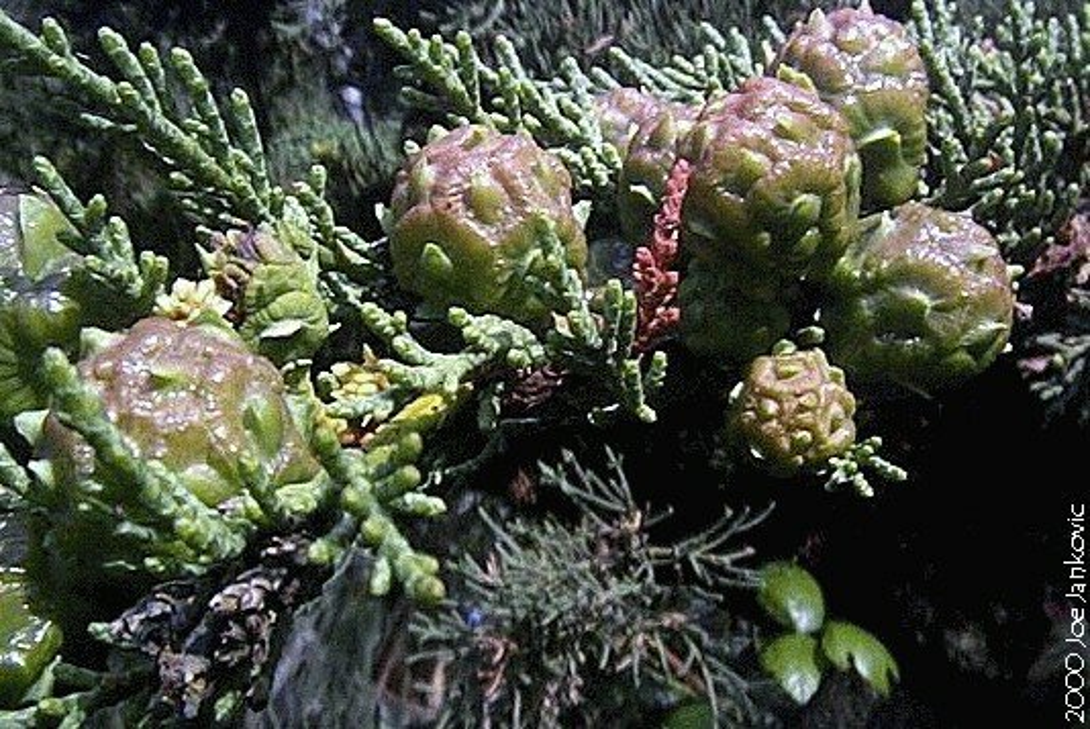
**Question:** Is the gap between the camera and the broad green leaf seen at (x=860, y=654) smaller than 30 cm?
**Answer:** Yes

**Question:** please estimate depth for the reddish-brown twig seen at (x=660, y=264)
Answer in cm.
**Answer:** Approx. 18.2 cm

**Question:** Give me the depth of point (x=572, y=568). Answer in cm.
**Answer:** Approx. 19.2 cm

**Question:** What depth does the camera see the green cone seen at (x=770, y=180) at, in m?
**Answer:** Approx. 0.169 m

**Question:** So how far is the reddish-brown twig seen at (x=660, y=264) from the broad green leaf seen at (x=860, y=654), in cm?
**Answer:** Approx. 6.3 cm

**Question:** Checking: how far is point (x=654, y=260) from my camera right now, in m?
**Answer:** Approx. 0.182 m

